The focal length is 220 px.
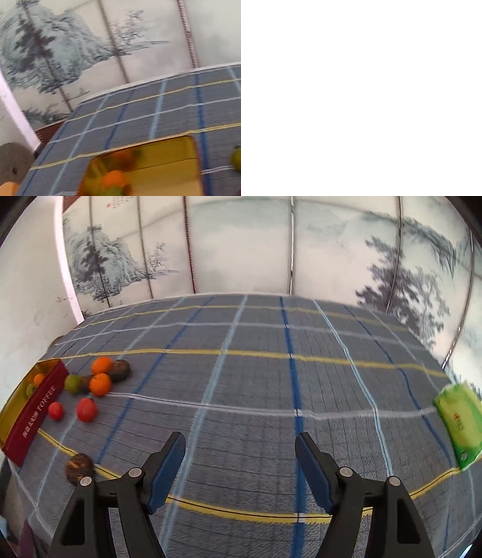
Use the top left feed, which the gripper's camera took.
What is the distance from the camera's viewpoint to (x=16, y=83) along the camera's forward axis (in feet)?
5.363

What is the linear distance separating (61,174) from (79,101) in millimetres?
1136

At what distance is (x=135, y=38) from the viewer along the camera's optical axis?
118.9cm

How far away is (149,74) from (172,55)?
0.651 ft

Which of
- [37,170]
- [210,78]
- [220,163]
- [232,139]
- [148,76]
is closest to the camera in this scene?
[220,163]

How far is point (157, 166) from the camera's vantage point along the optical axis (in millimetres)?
344

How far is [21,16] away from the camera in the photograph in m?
1.367

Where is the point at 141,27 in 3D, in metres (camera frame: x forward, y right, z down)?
(1.131, 0.089, -0.373)

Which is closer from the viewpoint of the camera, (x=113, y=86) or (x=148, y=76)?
(x=148, y=76)

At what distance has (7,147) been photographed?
5.063 ft

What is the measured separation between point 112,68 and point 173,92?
2.731ft

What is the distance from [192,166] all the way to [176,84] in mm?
359

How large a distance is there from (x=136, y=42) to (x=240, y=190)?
1054mm

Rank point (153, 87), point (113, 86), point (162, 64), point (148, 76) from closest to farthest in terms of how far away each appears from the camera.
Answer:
point (153, 87), point (162, 64), point (148, 76), point (113, 86)

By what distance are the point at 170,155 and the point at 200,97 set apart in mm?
234

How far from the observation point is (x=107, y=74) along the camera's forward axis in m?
1.405

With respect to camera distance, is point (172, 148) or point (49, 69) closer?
point (172, 148)

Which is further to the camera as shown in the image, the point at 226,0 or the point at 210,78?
the point at 226,0

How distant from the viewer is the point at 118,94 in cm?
74.1

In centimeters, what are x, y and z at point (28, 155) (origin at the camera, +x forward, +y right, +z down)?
(167.4, -78.5, 40.8)

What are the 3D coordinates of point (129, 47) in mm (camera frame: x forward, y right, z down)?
(1246, 36, -293)

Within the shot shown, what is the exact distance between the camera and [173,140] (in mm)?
315

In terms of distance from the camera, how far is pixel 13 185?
33.98 inches
